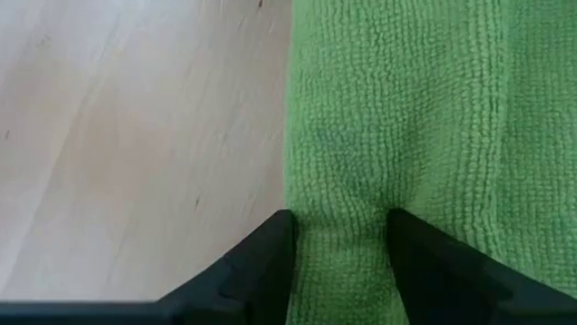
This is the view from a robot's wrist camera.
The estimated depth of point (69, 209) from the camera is 13.8 centimeters.
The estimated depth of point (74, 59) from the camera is 15.1 centimeters.
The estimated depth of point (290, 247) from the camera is 9.9 centimeters.
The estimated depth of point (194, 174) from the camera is 12.5 centimeters.
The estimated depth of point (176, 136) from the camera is 13.0 centimeters.
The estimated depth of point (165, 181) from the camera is 12.8 centimeters.
